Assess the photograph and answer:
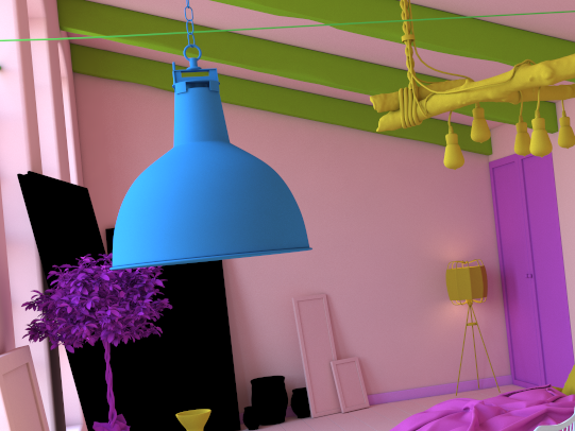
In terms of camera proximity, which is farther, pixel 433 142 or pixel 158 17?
pixel 433 142

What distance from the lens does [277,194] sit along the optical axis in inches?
94.8

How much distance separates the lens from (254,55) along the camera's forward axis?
8479mm

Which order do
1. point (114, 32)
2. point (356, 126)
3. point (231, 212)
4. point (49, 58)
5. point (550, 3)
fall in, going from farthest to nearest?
point (356, 126), point (114, 32), point (49, 58), point (550, 3), point (231, 212)

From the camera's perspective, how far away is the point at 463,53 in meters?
6.90

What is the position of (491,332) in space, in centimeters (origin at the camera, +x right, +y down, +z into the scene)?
(233, 135, 1061)

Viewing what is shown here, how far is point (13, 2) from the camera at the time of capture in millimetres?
4695

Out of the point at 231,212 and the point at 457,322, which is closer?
the point at 231,212

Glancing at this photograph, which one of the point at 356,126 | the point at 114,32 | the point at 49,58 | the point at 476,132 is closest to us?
the point at 476,132

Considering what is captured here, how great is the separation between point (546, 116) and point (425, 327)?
2898 mm

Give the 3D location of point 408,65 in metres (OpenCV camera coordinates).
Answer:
(0.60, -0.75, 4.65)

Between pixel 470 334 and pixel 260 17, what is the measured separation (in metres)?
4.64

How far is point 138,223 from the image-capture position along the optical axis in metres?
2.35

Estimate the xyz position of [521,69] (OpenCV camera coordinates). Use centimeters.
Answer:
(105, -66, 415)

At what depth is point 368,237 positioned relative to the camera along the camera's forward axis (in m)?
10.5

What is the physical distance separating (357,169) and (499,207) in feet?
5.54

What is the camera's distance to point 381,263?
34.3 ft

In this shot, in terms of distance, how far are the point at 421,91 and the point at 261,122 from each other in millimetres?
5766

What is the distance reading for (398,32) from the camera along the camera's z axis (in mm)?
6798

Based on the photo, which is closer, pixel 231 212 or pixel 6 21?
pixel 231 212

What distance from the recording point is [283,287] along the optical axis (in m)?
10.3

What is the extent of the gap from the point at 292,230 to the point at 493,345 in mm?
8647

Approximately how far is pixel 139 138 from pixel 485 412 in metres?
5.04
